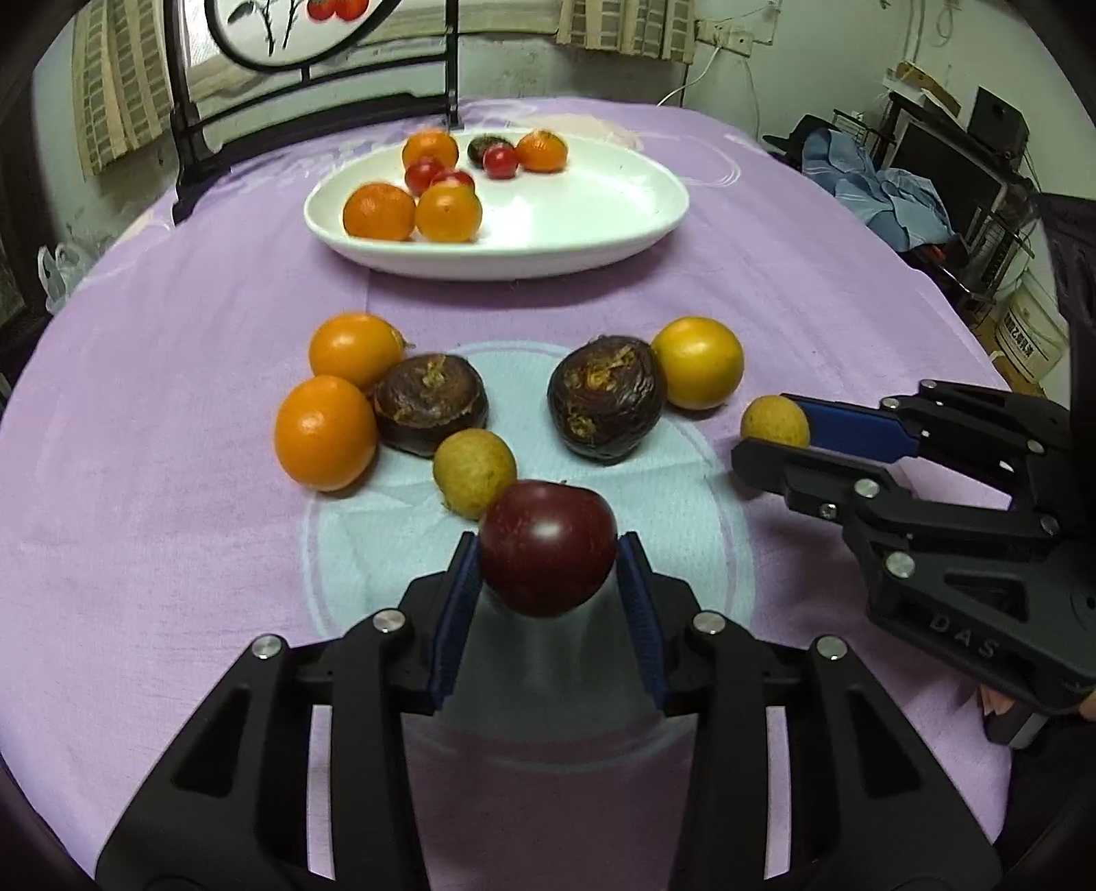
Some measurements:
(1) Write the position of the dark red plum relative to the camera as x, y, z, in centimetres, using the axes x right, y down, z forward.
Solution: [0.0, 2.5, 9.7]
